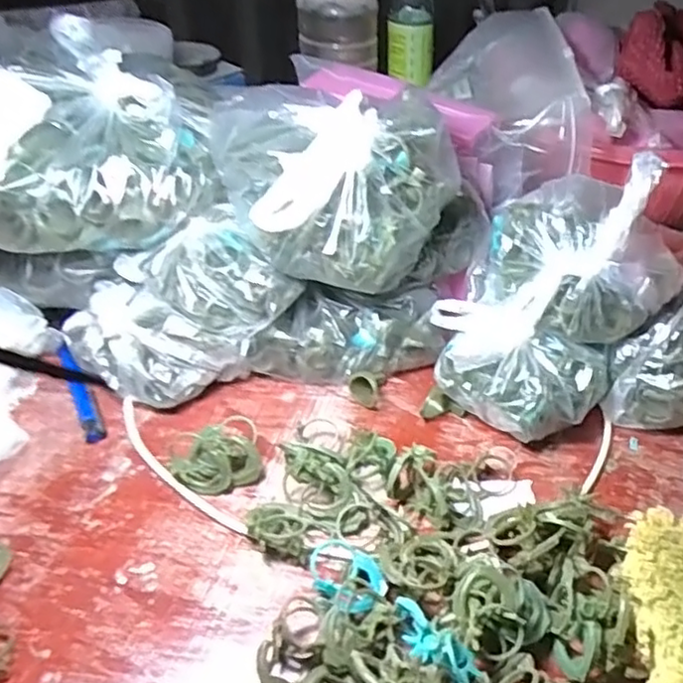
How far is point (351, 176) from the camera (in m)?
0.37
